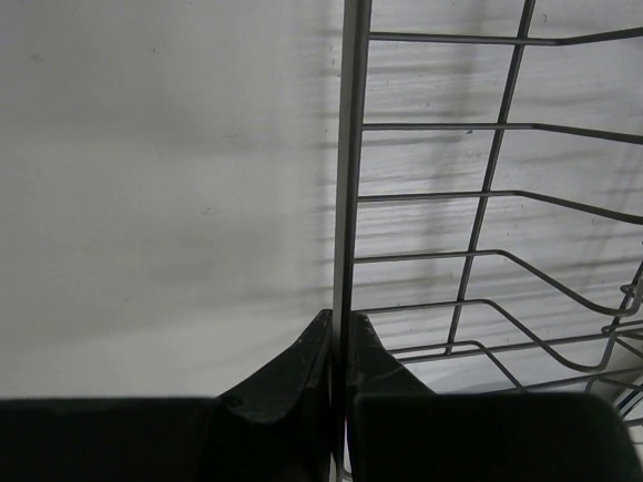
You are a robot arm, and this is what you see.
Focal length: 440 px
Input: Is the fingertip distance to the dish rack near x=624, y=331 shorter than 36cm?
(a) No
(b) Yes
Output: b
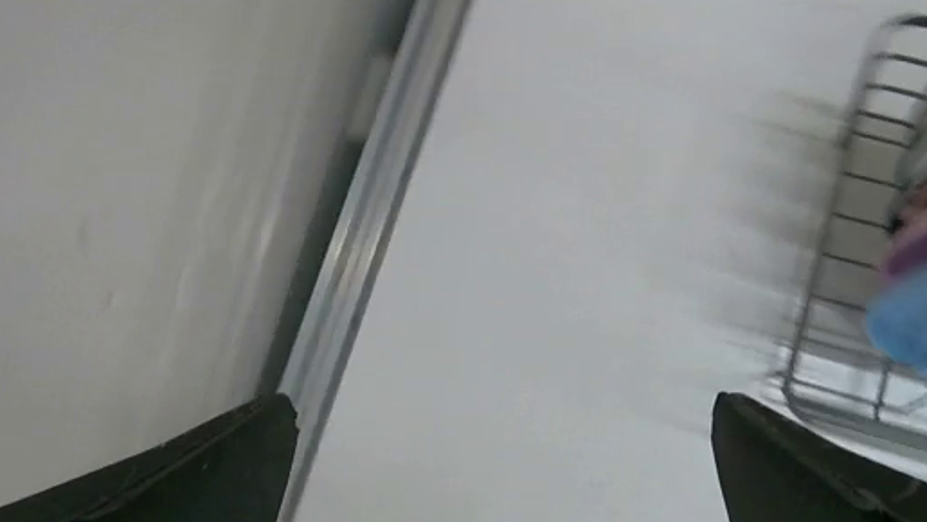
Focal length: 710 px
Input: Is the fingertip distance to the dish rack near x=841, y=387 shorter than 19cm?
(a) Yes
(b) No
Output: b
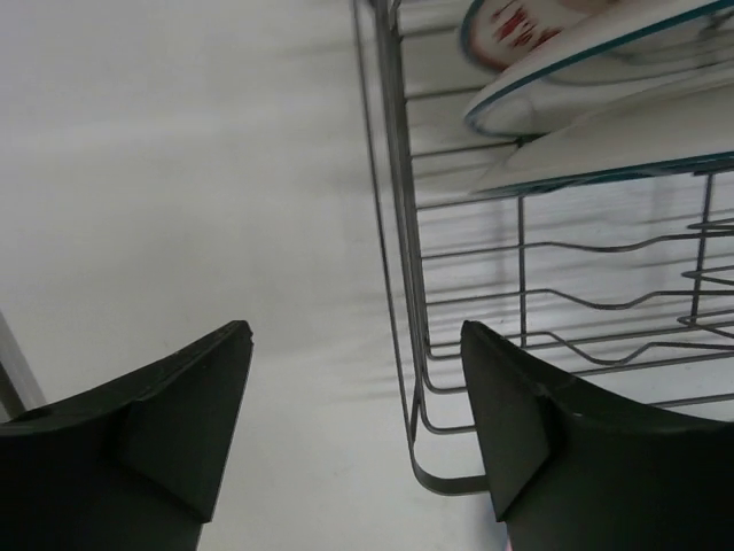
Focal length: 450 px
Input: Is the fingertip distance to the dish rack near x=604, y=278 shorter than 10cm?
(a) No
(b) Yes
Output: a
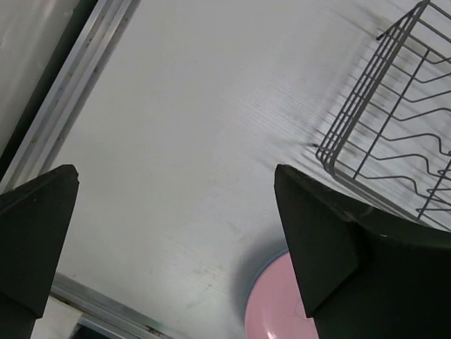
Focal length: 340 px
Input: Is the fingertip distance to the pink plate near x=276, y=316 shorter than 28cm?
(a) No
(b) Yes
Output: a
